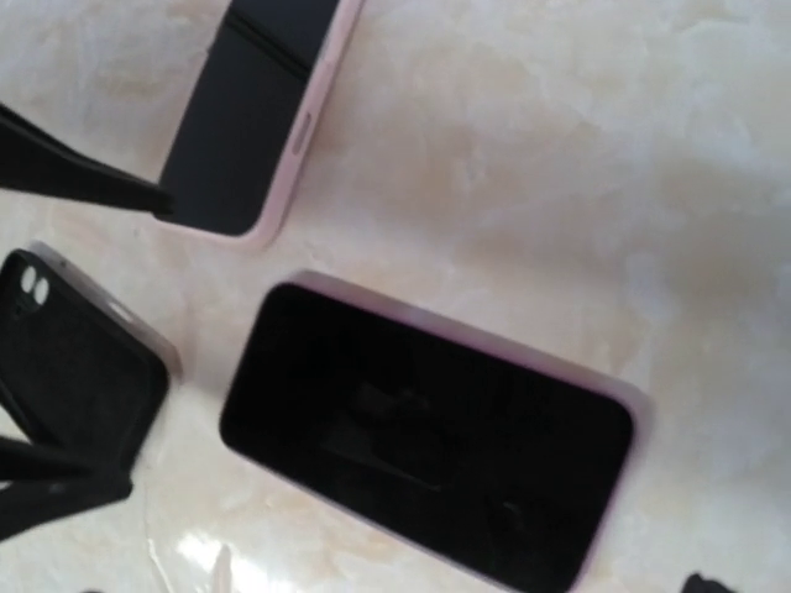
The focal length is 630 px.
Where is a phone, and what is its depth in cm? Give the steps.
Position in the image: (476, 445)
Edge pixels: (389, 530), (464, 326)
Size in the image = √((464 - 389)² + (530 - 326)²) = 217 px
Physical size ≈ 7.5 cm
Depth = focal length × physical size / size in the image = 630 × 7.5 / 217 = 21.8 cm
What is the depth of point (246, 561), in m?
0.235
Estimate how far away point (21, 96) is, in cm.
38.4
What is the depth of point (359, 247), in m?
0.246
